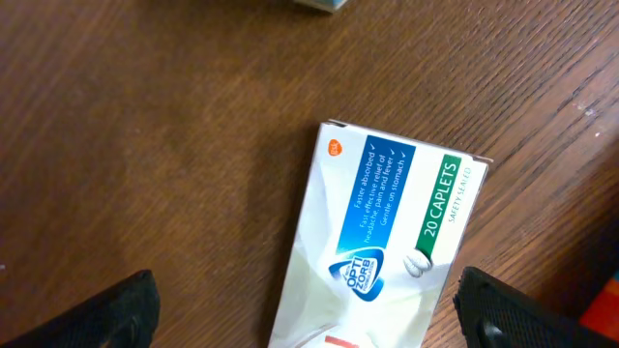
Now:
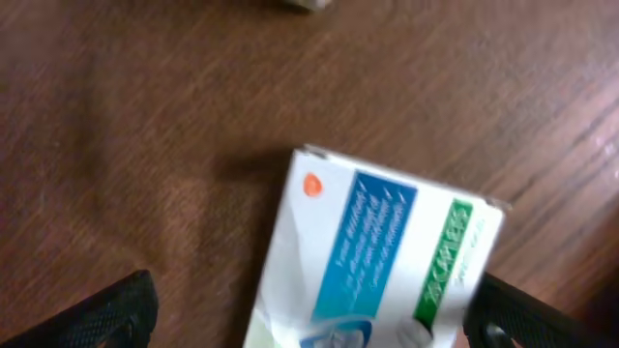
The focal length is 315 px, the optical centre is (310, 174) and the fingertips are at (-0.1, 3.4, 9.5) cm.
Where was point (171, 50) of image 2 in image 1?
[222, 52]
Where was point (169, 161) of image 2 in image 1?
[223, 139]
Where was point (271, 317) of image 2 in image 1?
[306, 248]
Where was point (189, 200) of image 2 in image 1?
[239, 169]
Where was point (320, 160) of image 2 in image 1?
[340, 129]
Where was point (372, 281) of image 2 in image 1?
[383, 219]
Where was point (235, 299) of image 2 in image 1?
[277, 247]
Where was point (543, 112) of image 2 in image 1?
[529, 85]
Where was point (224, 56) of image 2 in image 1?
[263, 54]
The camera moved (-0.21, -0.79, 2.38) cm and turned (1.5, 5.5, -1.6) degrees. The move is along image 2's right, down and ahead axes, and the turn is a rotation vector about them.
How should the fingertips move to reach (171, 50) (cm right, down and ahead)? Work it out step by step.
Same point in image 1: (222, 52)
Lens distortion: small
Without the rotation = (222, 52) rotated by (-1.5, -5.5, 1.6) degrees = (193, 55)
Parallax in x = 193 − 171 = 22 px
Pixels from centre = 193 − 310 = -117 px
Depth = (focal length × move right − pixels from centre × move ahead) ÷ parallax = (315 × (-0.21) − (-117) × 2.38) ÷ 22 = (-66.15 − (-278.46)) ÷ 22 = 212.31 ÷ 22 = 9.7 cm
Right of the camera = (x − centre x) × depth ÷ focal length = (171 − 310) × 9.7 ÷ 315 = -4.3 cm
Down from the camera = (y − centre y) × depth ÷ focal length = (50 − 174) × 9.7 ÷ 315 = -3.8 cm
Offset = (right, down, depth) − fingertips = (-4.3, -3.8, 9.7) − (-0.1, 3.4, 9.5) = (-4.2, -7.2, 0.2) cm
Would closing now pinch that exact spot? no
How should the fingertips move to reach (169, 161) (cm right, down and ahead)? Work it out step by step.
Same point in image 1: (223, 139)
Lens distortion: small
Without the rotation = (223, 139) rotated by (-1.5, -5.5, 1.6) degrees = (191, 143)
Parallax in x = 191 − 169 = 22 px
Pixels from centre = 191 − 310 = -119 px
Depth = (focal length × move right − pixels from centre × move ahead) ÷ parallax = (315 × (-0.21) − (-119) × 2.38) ÷ 22 = (-66.15 − (-283.22)) ÷ 22 = 217.07 ÷ 22 = 9.9 cm
Right of the camera = (x − centre x) × depth ÷ focal length = (169 − 310) × 9.9 ÷ 315 = -4.4 cm
Down from the camera = (y − centre y) × depth ÷ focal length = (161 − 174) × 9.9 ÷ 315 = -0.4 cm
Offset = (right, down, depth) − fingertips = (-4.4, -0.4, 9.9) − (-0.1, 3.4, 9.5) = (-4.3, -3.8, 0.4) cm
Would closing now pinch that exact spot? no
